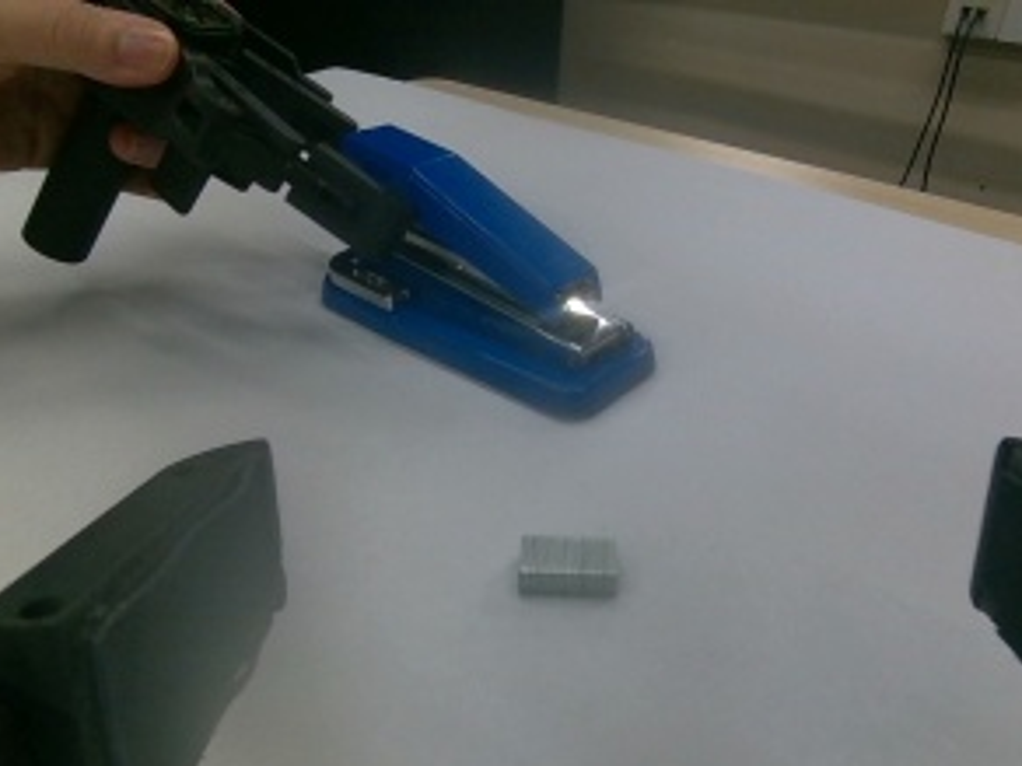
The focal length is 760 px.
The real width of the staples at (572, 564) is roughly 15 millimeters.
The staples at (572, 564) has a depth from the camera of 185 millimeters.
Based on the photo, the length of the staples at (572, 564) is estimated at 25 millimeters.
